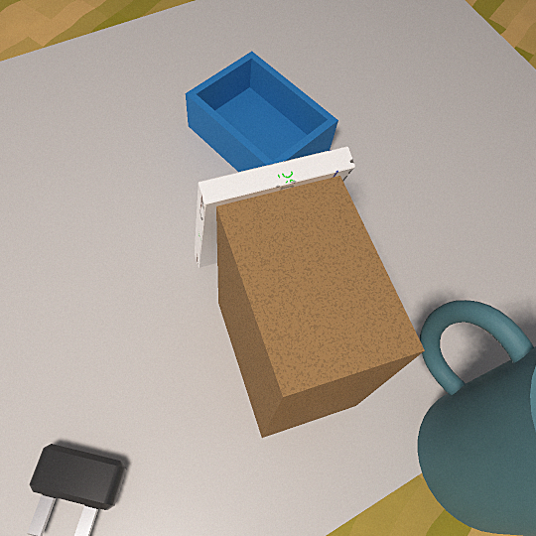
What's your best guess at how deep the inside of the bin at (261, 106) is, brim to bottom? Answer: Roughly 1 inch.
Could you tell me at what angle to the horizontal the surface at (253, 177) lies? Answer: Roughly 14°.
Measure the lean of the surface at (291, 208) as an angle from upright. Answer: Roughly 90°.
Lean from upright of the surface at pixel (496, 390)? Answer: Roughly 0°.
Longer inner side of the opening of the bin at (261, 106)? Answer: Roughly 3 inches.
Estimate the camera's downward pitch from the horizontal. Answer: Roughly 64°.
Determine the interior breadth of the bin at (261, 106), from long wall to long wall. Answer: Roughly 2 inches.
